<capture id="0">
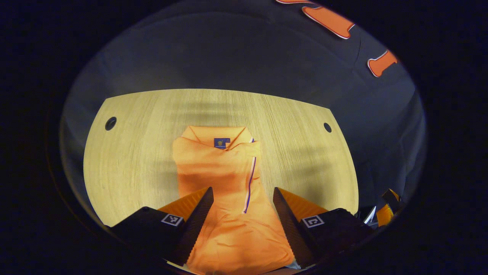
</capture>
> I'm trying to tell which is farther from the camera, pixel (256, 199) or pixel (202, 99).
Pixel (202, 99)
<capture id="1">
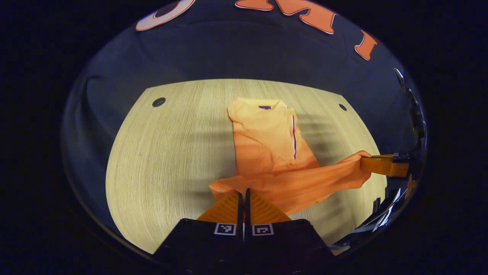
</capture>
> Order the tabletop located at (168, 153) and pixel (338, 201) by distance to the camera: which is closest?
Pixel (338, 201)
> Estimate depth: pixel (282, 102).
348 millimeters
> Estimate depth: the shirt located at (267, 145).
282 millimeters
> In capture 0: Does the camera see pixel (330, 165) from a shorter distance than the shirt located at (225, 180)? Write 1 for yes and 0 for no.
0
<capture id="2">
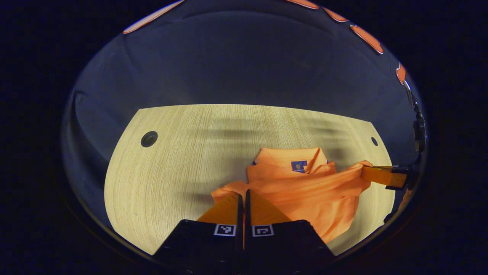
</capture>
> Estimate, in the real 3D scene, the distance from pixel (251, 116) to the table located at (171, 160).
260 millimeters
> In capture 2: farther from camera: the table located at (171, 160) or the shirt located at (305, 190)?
The table
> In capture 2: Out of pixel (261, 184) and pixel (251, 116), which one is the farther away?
Pixel (251, 116)
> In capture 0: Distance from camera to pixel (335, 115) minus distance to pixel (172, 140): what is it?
230 millimeters
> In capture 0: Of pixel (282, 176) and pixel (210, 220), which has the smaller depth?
Pixel (210, 220)
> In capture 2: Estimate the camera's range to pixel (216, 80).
297 millimeters
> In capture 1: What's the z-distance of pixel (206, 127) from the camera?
324 millimeters
